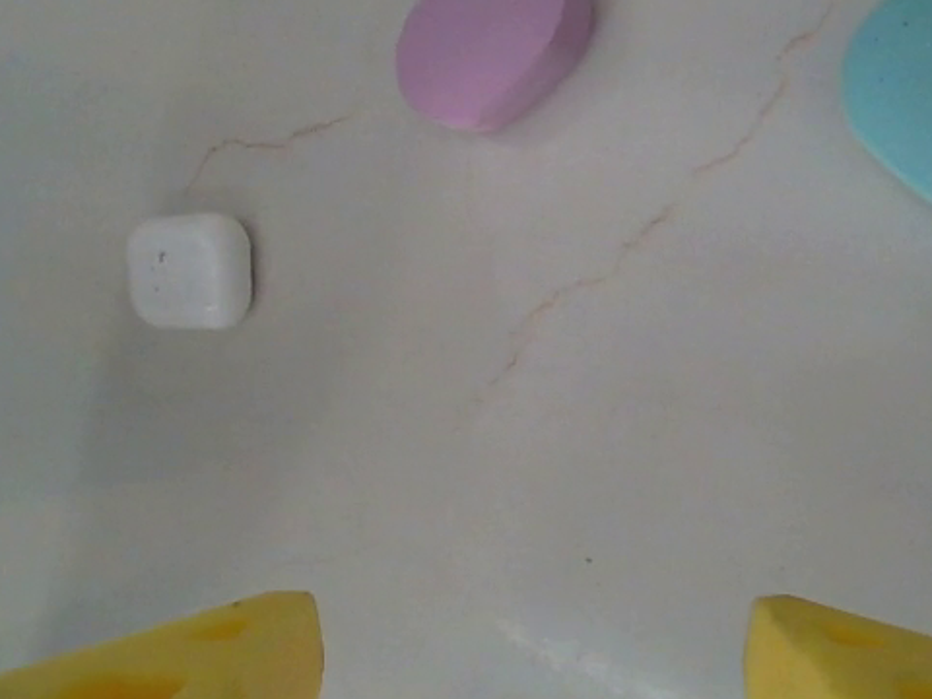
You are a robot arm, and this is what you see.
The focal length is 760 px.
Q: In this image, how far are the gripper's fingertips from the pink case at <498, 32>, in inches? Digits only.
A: 7
